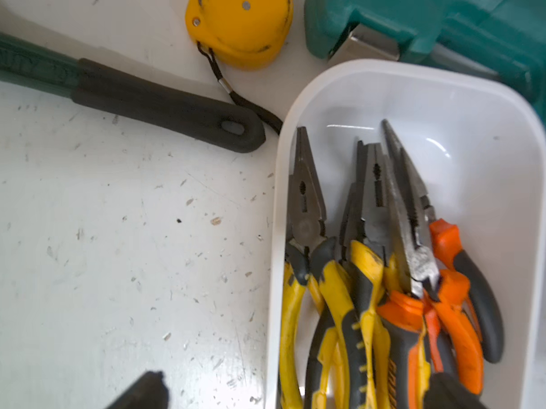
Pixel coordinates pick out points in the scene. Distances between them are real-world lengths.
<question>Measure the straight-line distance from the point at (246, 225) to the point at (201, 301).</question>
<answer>~6 centimetres</answer>
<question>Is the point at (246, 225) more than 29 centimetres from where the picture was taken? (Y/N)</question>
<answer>N</answer>
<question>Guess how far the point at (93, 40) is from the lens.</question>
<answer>~19 centimetres</answer>
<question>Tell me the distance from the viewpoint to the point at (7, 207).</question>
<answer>~19 centimetres</answer>
